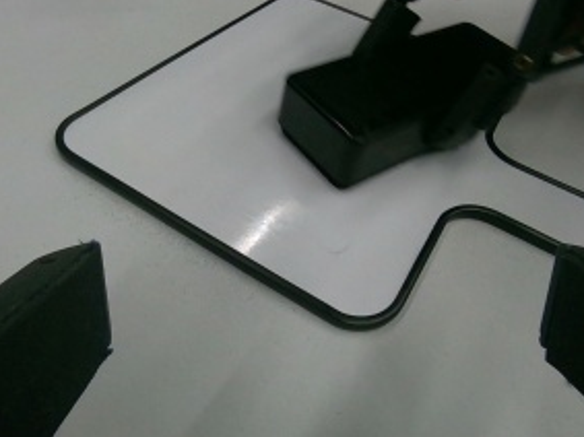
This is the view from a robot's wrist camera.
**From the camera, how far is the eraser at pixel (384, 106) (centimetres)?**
approx. 19 cm

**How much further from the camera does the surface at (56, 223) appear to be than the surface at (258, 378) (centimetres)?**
approx. 3 cm

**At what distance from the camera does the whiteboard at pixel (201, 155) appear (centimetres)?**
approx. 19 cm

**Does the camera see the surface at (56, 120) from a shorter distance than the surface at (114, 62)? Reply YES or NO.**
YES

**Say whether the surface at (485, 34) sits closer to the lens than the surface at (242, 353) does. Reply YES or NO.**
NO

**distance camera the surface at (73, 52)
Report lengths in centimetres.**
approx. 24 cm

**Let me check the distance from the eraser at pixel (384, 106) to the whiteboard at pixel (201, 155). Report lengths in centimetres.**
approx. 8 cm

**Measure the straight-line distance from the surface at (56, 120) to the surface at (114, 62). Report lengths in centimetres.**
approx. 5 cm

